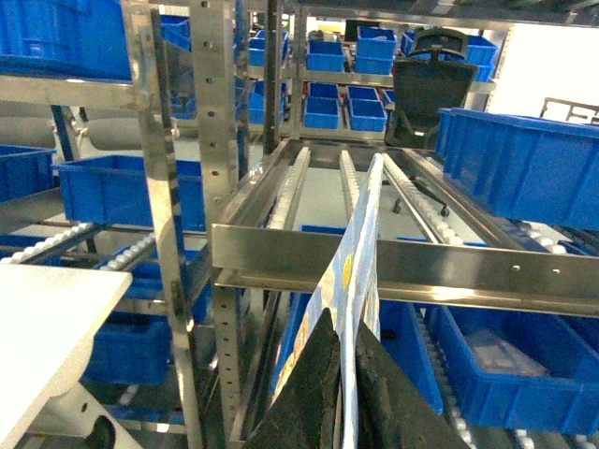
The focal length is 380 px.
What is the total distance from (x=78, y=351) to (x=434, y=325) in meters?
0.95

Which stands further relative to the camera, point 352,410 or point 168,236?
point 168,236

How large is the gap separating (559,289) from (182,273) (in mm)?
649

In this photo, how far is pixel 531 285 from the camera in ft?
1.87

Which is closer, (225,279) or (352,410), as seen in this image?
(352,410)

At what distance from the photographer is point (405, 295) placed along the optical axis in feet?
1.92

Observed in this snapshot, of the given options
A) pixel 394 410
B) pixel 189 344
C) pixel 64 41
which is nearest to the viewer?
pixel 394 410

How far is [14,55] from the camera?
1.666ft

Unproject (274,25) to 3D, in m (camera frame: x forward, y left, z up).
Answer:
(1.053, 0.091, 0.593)

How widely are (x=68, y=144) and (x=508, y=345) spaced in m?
1.63

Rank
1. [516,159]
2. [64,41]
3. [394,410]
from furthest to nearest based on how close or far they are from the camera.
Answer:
1. [516,159]
2. [64,41]
3. [394,410]

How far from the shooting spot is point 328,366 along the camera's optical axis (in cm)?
7.7

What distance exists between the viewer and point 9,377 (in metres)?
0.49

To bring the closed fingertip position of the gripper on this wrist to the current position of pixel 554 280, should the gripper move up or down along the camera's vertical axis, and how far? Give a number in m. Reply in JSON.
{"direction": "down", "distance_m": 0.047}

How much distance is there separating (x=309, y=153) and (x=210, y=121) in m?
0.75

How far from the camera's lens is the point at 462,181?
0.86 m

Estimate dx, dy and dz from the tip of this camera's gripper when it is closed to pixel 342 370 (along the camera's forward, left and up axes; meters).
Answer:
(-0.027, 0.002, -0.004)

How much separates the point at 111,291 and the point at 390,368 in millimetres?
706

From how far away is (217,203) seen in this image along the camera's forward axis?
0.66 meters

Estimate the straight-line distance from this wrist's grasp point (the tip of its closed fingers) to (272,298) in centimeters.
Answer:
125.6

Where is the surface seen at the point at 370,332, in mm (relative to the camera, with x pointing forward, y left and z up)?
(82, -14, -22)

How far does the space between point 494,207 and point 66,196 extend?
1.14 metres

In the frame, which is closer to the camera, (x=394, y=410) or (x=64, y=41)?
(x=394, y=410)

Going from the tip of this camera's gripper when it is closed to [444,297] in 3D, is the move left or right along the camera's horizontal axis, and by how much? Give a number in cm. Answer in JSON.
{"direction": "right", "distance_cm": 20.6}

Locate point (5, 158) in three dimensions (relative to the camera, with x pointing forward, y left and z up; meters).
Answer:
(1.166, 0.949, 0.239)

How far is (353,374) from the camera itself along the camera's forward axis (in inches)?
2.97

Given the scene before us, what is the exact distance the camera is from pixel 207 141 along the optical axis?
1.963ft
